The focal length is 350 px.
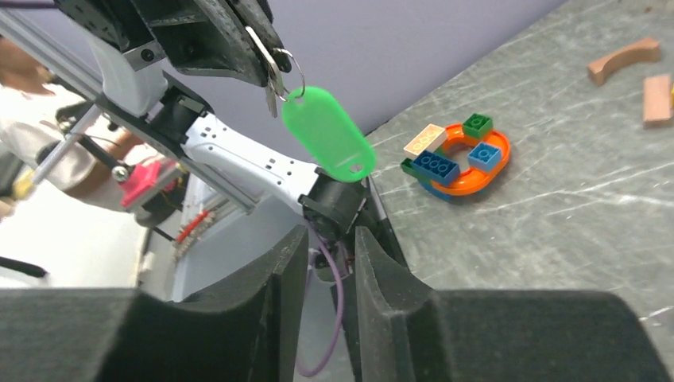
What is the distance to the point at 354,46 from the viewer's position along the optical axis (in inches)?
25.72

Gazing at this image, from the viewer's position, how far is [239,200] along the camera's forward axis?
2.607 feet

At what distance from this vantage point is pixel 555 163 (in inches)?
18.07

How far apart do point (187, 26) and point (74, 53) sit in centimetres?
56.0

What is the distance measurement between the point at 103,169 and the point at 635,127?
57.57 inches

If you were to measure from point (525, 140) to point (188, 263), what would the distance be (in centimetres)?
76.5

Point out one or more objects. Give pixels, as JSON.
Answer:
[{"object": "keyring", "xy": [288, 62]}]

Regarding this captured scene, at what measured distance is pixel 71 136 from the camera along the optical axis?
72.7cm

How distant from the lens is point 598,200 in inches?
15.78

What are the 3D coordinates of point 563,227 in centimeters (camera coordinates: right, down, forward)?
(26.1, 4.5, 40.6)

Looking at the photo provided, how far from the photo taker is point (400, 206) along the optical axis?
56.7 centimetres

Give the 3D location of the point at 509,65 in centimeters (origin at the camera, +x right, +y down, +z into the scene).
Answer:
(30.0, -22.2, 61.6)

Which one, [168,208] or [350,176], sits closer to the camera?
[350,176]

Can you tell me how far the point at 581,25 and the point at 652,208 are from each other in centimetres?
37.0

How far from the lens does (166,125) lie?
0.48 m

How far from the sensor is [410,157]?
538 mm

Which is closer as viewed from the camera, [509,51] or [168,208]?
[509,51]

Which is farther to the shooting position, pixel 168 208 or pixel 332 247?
pixel 168 208
